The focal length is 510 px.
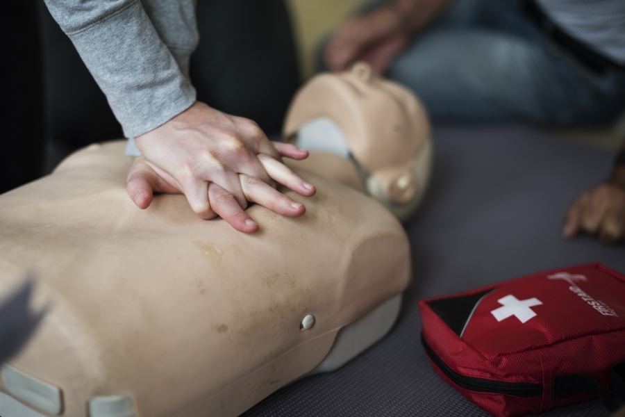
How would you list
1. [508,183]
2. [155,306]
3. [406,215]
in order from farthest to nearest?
[508,183] → [406,215] → [155,306]

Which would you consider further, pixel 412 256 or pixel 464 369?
pixel 412 256

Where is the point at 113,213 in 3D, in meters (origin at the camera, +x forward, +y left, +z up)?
(0.62, 0.24, -0.01)

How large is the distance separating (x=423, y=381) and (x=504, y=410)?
0.13m

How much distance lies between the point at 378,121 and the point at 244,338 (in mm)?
518

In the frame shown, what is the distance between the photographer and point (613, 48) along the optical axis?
1335 mm

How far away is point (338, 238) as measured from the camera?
657mm

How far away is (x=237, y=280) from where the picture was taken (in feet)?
1.84

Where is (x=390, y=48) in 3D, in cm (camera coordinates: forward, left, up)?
(177, -27, 56)

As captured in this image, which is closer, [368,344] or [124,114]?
[124,114]

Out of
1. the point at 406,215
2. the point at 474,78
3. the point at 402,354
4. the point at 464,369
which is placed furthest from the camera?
the point at 474,78

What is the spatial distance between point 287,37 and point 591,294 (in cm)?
120

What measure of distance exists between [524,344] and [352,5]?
5.42ft

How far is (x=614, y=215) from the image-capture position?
103 centimetres

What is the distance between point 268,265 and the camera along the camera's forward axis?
587 mm

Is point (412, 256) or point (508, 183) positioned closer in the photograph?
point (412, 256)

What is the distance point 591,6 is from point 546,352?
1039mm

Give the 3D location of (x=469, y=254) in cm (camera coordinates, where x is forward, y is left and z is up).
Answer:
(104, -32, -9)

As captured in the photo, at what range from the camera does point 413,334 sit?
0.81 metres

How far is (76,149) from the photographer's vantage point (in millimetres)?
1361

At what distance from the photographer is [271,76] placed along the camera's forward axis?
1.53 m

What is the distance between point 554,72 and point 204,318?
141 centimetres

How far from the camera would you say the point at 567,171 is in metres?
1.39
